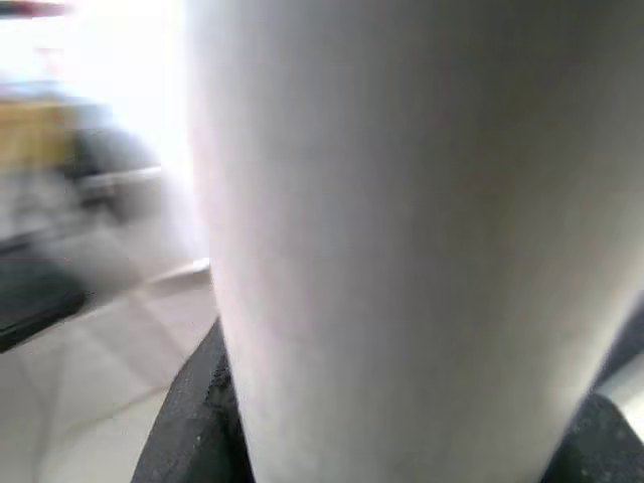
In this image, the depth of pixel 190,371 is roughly 7cm.
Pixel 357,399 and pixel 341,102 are 4cm apart.
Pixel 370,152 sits 5cm from the camera.
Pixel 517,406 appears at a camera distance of 6cm.
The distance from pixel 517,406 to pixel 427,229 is 3cm.
